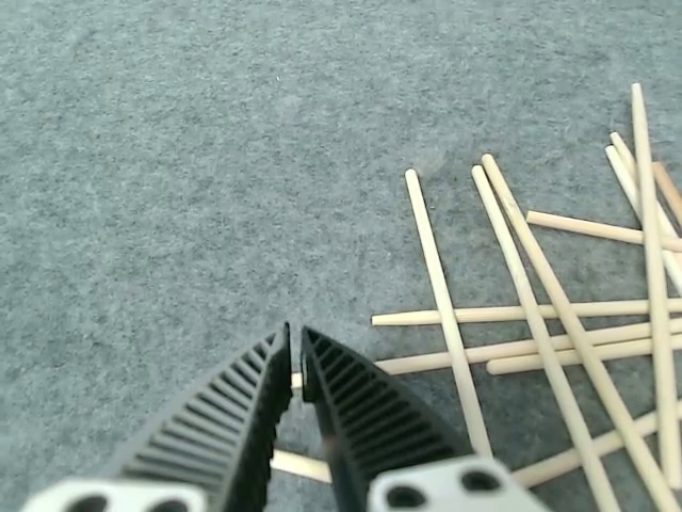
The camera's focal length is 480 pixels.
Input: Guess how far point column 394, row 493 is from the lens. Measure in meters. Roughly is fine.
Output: Looks like 0.07 meters.
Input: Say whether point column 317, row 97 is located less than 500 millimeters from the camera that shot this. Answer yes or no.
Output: yes
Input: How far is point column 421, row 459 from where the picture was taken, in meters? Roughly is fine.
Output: 0.09 meters.
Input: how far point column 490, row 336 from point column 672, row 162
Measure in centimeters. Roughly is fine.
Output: I'd say 12 centimeters.
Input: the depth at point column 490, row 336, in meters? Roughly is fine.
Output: Depth: 0.18 meters.
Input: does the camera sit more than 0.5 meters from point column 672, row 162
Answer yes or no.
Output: no
